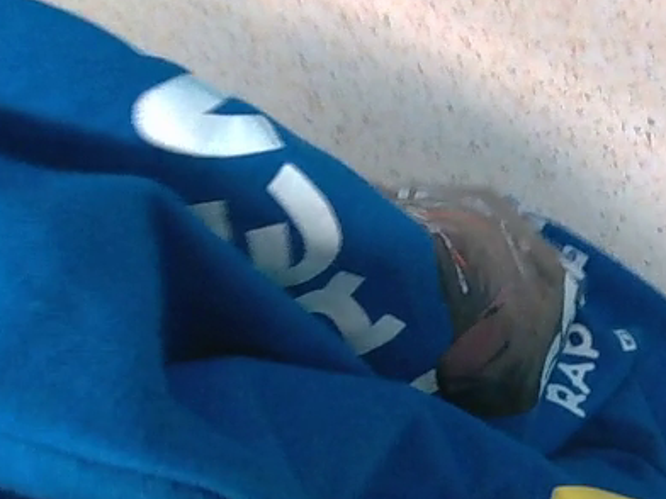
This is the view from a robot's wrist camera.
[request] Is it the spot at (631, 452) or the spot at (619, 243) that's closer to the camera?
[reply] the spot at (631, 452)
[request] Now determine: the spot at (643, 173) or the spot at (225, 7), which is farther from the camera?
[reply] the spot at (225, 7)
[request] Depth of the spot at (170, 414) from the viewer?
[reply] 7.4 cm
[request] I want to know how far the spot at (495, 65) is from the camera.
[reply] 38.1 cm
